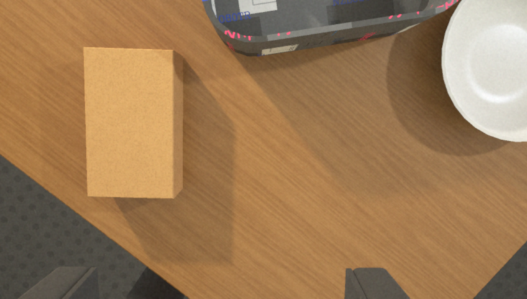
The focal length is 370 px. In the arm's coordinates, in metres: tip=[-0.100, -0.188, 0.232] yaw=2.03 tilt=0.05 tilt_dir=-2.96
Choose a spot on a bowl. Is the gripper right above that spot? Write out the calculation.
Bowl: pixel (488, 65)
Where the gripper would land: (247, 155)
Offset right in the image ~ 0.241 m
Offset up in the image ~ 0.092 m
Image right, in the arm's axes = (cos(yaw), sin(yaw)) = (cos(2.03), sin(2.03)) = (-0.443, 0.896)
Image up, in the arm's axes = (-sin(yaw), cos(yaw)) = (-0.896, -0.443)
Move = offset right * image right + offset up * image up = 0.241 * (-0.443, 0.896) + 0.092 * (-0.896, -0.443) = (-0.189, 0.175) m
Target = tip + move = (-0.100, -0.188) + (-0.189, 0.175) = (-0.289, -0.013) m
Distance to move = sqrt((-0.189)**2 + 0.175**2) = 0.258 m
Lined up (within 0.02 m)? 0.258 >= 0.02, so no
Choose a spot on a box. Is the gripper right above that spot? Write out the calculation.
Box: pixel (133, 122)
Where the gripper would land: (247, 155)
Offset right in the image ~ -0.100 m
Offset up in the image ~ 0.035 m
Image right, in the arm's axes = (cos(yaw), sin(yaw)) = (cos(2.03), sin(2.03)) = (-0.443, 0.896)
Image up, in the arm's axes = (-sin(yaw), cos(yaw)) = (-0.896, -0.443)
Move = offset right * image right + offset up * image up = -0.100 * (-0.443, 0.896) + 0.035 * (-0.896, -0.443) = (0.013, -0.105) m
Target = tip + move = (-0.100, -0.188) + (0.013, -0.105) = (-0.087, -0.293) m
Distance to move = sqrt(0.013**2 + (-0.105)**2) = 0.106 m
Lined up (within 0.02 m)? 0.106 >= 0.02, so no
